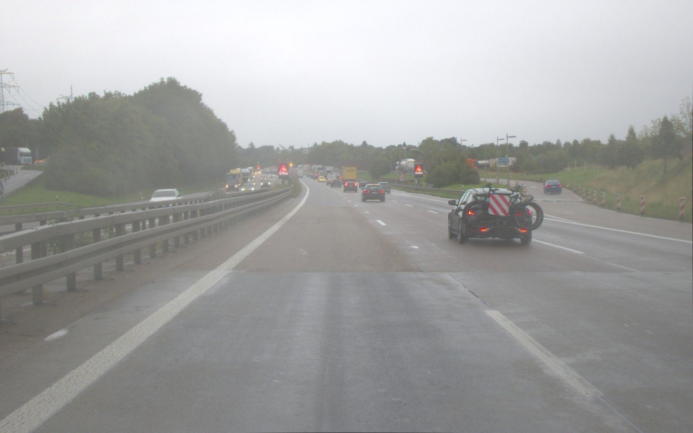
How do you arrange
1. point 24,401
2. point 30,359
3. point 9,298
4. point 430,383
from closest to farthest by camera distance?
point 24,401, point 430,383, point 30,359, point 9,298

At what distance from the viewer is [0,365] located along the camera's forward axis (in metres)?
10.2

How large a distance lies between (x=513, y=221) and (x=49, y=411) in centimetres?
2181

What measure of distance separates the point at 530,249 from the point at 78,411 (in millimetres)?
18443

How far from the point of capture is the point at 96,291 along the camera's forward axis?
16517 mm

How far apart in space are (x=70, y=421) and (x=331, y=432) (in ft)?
5.54

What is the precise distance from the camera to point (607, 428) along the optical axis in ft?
24.6

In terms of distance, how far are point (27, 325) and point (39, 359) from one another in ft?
9.06

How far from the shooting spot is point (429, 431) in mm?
7390

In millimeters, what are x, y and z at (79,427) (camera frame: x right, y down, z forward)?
(-1621, 1314, 7591)

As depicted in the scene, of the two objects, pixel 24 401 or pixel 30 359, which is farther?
pixel 30 359

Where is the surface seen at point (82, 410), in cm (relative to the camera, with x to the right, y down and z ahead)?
(-173, 130, 819)

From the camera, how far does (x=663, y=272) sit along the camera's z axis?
1985 cm

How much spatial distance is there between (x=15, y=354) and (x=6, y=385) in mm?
1676

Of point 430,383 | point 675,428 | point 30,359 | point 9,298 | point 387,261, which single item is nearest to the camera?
point 675,428

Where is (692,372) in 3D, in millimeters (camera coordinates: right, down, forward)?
(2669, 1226, 9481)

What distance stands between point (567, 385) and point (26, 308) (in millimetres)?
7683

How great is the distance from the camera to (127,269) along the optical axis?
20.3m

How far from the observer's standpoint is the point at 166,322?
13.0 metres

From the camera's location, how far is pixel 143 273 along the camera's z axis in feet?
63.4

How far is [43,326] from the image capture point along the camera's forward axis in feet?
42.7

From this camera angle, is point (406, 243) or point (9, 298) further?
point (406, 243)
